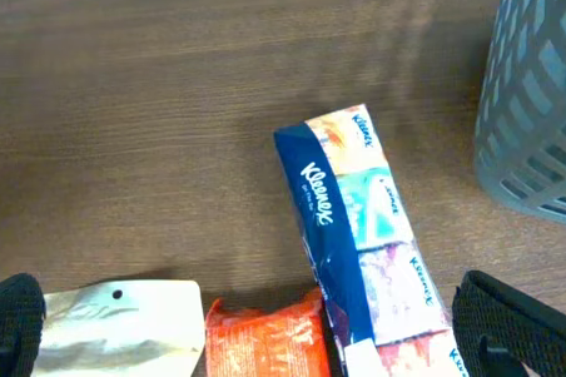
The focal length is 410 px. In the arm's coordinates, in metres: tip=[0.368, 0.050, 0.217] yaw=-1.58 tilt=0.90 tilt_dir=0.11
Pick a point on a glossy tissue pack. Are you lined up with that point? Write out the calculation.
Glossy tissue pack: at (388, 315)
Going straight down, the gripper lands at: (301, 327)
Gap right in the picture ≈ 0.053 m
Gap up in the picture ≈ 0.005 m
Picture right, in the arm's axes = (cos(yaw), sin(yaw)) = (cos(-1.58), sin(-1.58)) = (-0.009, -1.000)
Picture up, in the arm's axes = (-sin(yaw), cos(yaw)) = (1.000, -0.009)
Move = gap right × picture right + gap up × picture up = 0.053 × (-0.009, -1.000) + 0.005 × (1.000, -0.009) = (0.005, -0.053) m
Target = tip + move = (0.368, 0.050) + (0.005, -0.053) = (0.373, -0.003) m
Length of the move = √(0.005² + (-0.053)²) = 0.053 m
Lined up (within 0.02 m)? 0.053 ≥ 0.02, so no
